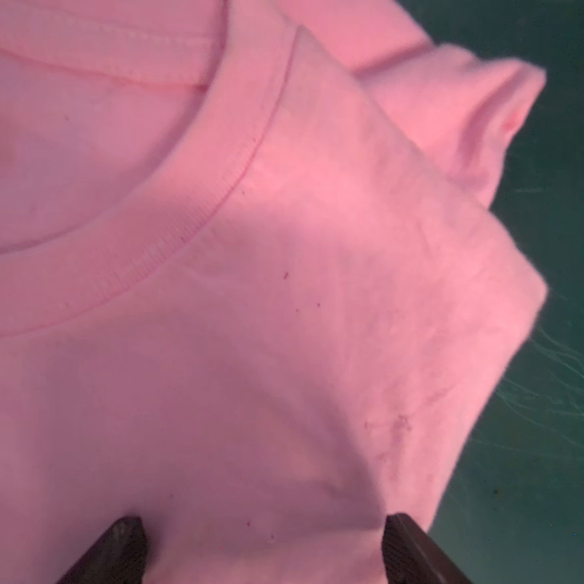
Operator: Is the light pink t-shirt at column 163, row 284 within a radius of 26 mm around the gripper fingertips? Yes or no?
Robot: no
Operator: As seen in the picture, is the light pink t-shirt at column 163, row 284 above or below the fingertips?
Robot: above
